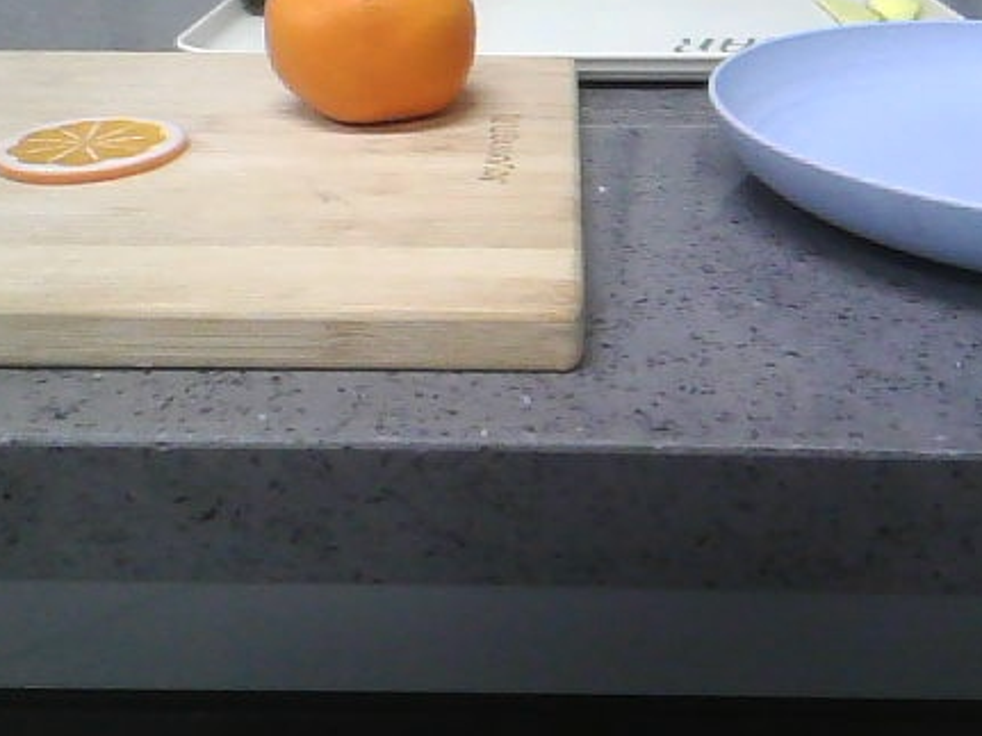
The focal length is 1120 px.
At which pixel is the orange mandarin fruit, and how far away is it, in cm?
(349, 35), 36.7 cm
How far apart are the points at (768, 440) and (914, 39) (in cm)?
28.3
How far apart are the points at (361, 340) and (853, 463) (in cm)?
11.6
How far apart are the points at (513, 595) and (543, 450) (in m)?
0.060
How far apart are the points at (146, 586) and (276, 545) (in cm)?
5.3
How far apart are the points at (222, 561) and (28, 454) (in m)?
0.049
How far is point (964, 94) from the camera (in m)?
0.464
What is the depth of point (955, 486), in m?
0.247
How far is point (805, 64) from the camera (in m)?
0.451
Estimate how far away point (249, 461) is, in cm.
24.7
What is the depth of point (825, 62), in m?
0.457
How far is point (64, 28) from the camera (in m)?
0.863
